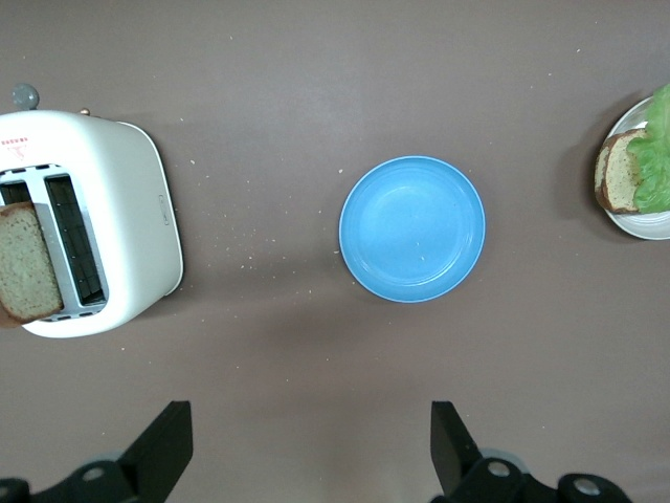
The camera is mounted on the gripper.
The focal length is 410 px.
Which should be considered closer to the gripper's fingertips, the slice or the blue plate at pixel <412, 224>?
the slice
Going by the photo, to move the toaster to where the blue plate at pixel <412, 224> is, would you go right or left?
right
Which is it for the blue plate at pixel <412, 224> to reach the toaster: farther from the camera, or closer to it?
closer
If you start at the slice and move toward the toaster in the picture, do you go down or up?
up
